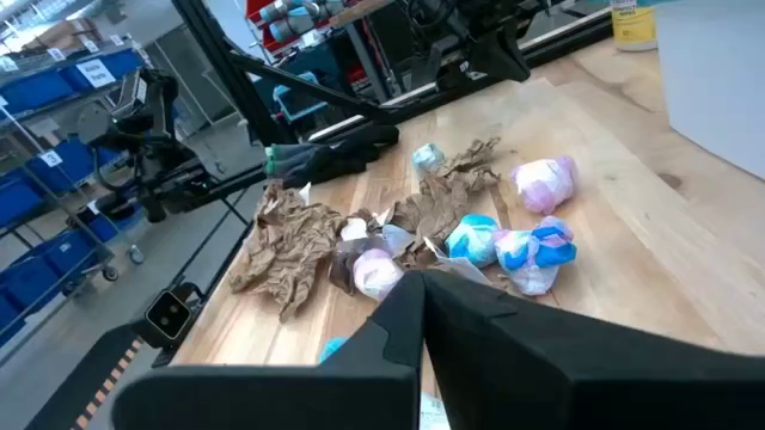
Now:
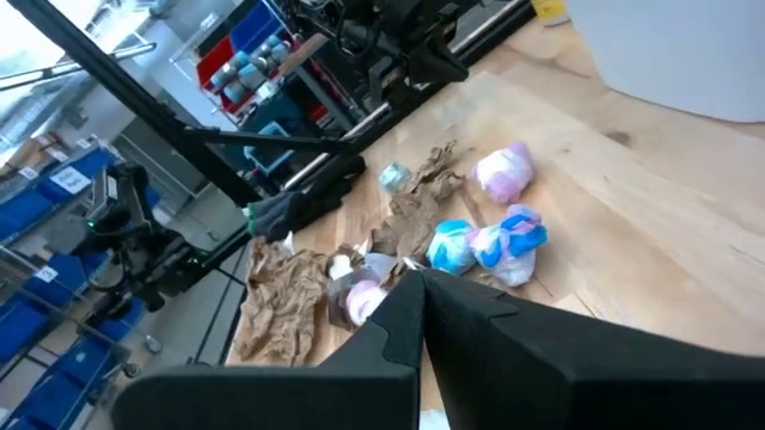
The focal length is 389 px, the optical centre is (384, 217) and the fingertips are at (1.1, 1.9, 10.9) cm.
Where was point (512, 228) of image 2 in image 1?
[543, 238]
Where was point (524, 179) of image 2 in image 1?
[562, 195]
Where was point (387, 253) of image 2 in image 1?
[406, 229]
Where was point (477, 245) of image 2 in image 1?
[502, 245]
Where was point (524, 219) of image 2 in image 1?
[557, 232]
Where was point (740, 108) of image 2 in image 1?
out of view
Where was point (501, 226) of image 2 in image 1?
[532, 233]
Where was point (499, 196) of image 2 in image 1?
[532, 204]
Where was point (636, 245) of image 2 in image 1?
[663, 288]
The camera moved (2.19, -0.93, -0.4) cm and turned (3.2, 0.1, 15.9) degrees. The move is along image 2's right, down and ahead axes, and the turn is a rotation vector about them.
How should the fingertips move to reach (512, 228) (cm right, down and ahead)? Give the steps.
Match in image 1: (543, 238)
Lens distortion: small
Without the rotation = (543, 238) rotated by (-3.2, -0.1, -15.9) degrees = (545, 215)
Disparity in x = 545 − 512 = 33 px
Pixels from centre = 545 − 384 = 161 px
Depth = (focal length × move right − pixels from centre × move ahead) / disparity = (389 × 2.19 − 161 × (-0.4)) / 33 = (851.91 − (-64.4)) / 33 = 916.31 / 33 = 27.8 cm
Right of the camera = (x − centre x) × depth / focal length = (512 − 384) × 27.8 / 389 = 9.1 cm
Down from the camera = (y − centre y) × depth / focal length = (228 − 217) × 27.8 / 389 = 0.8 cm
From the fingertips = (right, down, depth) − fingertips = (9.1, 0.8, 27.8) − (1.1, 1.9, 10.9) = (8.0, -1.1, 16.9) cm
Is that point where the fingertips would close? no
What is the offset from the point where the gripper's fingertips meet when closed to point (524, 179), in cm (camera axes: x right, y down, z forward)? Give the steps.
Match in image 1: (562, 195)
Lens distortion: small
Without the rotation = (562, 195) rotated by (-3.2, -0.1, -15.9) degrees = (551, 169)
Disparity in x = 551 − 524 = 27 px
Pixels from centre = 551 − 384 = 167 px
Depth = (focal length × move right − pixels from centre × move ahead) / disparity = (389 × 2.19 − 167 × (-0.4)) / 27 = (851.91 − (-66.8)) / 27 = 918.71 / 27 = 34.0 cm
Right of the camera = (x − centre x) × depth / focal length = (524 − 384) × 34.0 / 389 = 12.2 cm
Down from the camera = (y − centre y) × depth / focal length = (179 − 217) × 34.0 / 389 = -3.3 cm
From the fingertips = (right, down, depth) − fingertips = (12.2, -3.3, 34.0) − (1.1, 1.9, 10.9) = (11.1, -5.2, 23.1) cm
Is that point where the fingertips would close? no
